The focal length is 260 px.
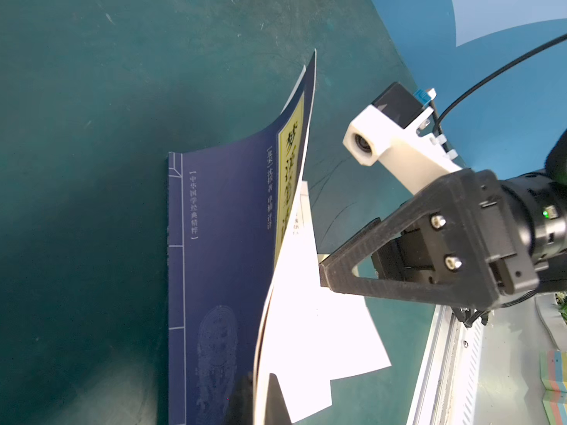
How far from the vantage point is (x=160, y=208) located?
6.58 inches

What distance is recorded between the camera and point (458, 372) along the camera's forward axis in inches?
13.98

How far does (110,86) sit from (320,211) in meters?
0.200

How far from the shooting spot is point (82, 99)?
0.154m

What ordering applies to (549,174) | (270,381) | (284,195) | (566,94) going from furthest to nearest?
(566,94) → (549,174) → (284,195) → (270,381)

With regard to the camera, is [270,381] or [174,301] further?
[174,301]

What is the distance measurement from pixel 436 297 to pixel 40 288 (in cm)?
20.9

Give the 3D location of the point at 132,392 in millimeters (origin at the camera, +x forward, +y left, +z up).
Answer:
(134, 84, -93)

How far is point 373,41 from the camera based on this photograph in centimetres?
45.8

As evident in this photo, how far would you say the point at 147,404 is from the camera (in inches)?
5.39

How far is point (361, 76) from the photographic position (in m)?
0.397

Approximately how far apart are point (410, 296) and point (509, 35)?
21.30 inches

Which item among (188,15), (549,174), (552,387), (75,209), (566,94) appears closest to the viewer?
(75,209)

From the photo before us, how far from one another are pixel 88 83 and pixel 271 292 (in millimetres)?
173

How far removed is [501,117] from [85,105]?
659 millimetres

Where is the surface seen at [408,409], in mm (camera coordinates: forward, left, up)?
(276, -129, -192)

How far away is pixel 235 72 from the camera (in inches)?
9.50

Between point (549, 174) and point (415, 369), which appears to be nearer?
point (549, 174)

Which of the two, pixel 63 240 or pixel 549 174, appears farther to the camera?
pixel 549 174

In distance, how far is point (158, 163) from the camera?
174 mm

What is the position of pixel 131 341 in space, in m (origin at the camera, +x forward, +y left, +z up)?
(0.139, 0.087, -0.069)

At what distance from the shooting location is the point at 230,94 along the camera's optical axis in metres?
0.232

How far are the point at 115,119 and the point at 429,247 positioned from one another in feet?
0.689
